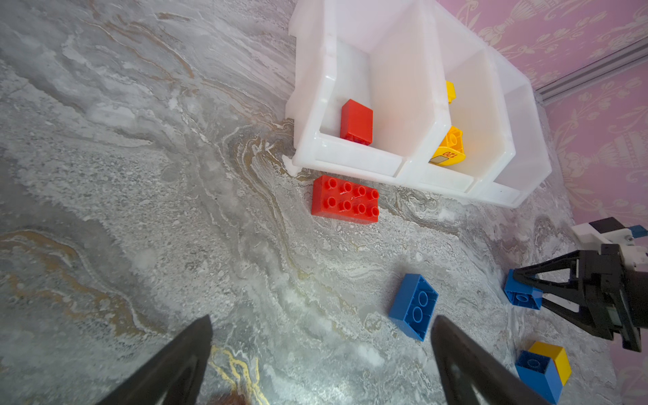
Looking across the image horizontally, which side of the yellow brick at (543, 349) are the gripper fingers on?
left
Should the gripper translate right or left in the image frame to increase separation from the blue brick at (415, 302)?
left
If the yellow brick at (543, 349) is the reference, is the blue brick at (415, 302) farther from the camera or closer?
closer
